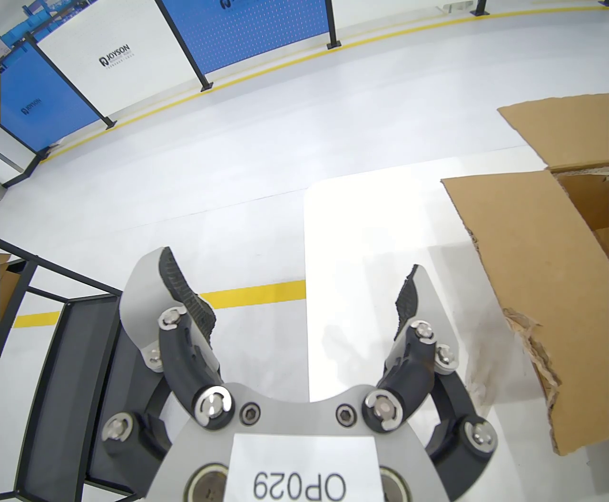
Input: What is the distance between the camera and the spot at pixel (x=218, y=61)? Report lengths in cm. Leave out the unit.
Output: 217.6
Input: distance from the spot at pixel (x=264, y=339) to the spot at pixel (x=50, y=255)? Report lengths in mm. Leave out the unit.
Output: 1964
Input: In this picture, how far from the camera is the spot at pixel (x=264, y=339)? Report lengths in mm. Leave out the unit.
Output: 1029
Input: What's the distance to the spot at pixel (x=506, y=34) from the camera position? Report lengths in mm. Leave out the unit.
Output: 1634
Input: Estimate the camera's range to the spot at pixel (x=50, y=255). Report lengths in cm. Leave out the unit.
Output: 168.2
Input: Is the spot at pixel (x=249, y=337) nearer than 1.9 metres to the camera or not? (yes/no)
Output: yes
